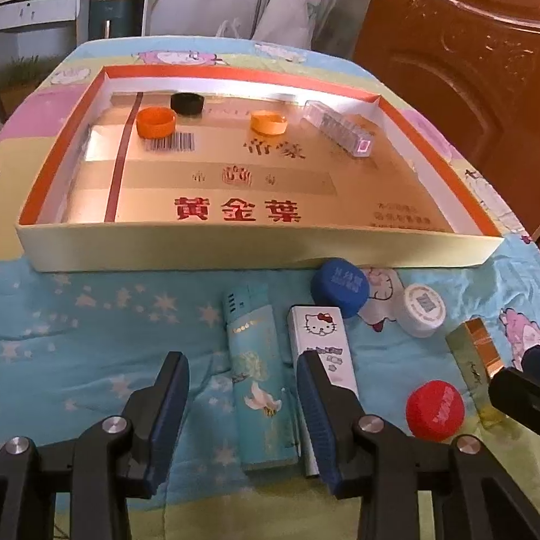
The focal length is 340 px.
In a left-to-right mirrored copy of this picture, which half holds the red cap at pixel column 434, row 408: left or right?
Left.

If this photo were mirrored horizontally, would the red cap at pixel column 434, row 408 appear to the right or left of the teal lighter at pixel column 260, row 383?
Left.

